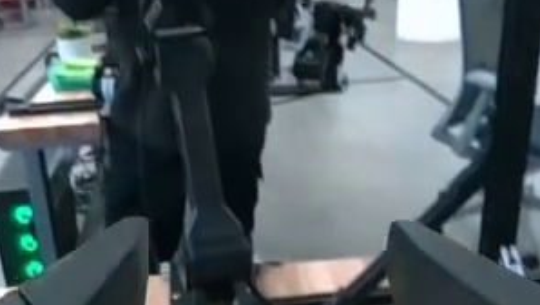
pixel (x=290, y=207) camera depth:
302 cm
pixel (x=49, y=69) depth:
212 cm
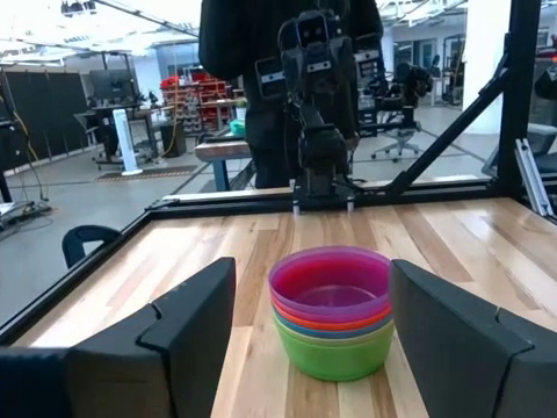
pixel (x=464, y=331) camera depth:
7 cm
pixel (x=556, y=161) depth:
202 cm
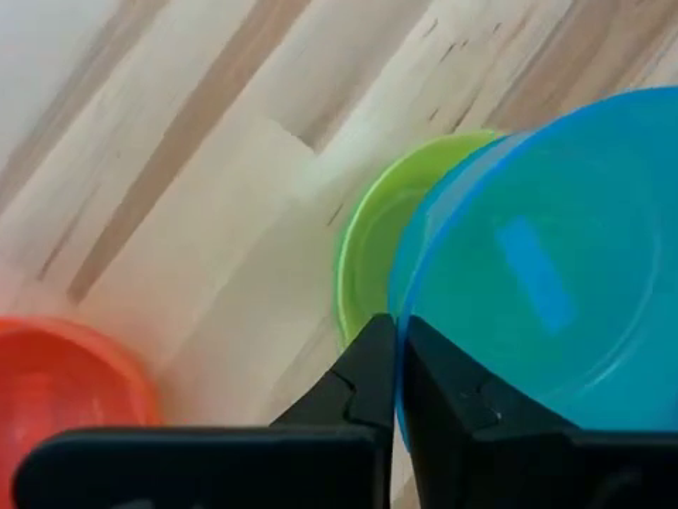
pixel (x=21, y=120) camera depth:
18 cm
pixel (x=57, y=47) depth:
18 cm
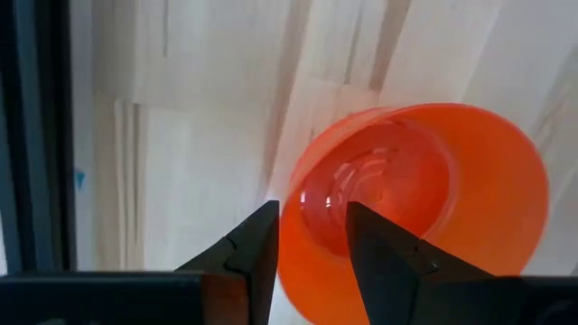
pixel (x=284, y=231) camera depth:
15 cm
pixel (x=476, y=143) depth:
14 cm
